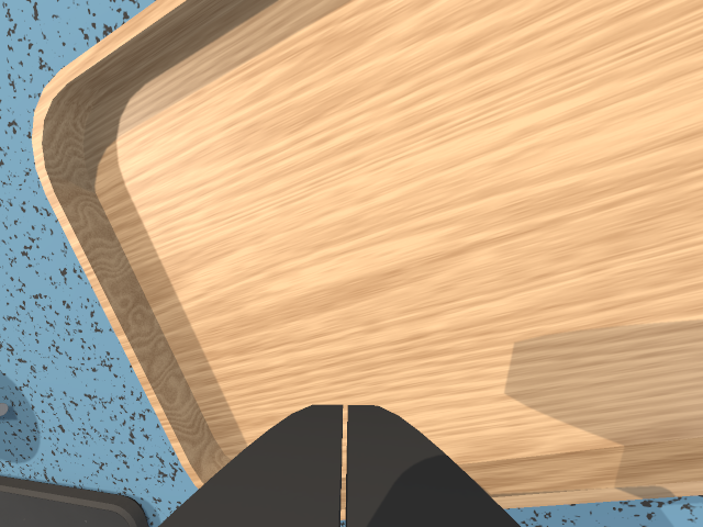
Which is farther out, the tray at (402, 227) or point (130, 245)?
Point (130, 245) is deeper.
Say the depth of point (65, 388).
Approximately 18.0 cm.
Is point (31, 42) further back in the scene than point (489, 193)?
yes
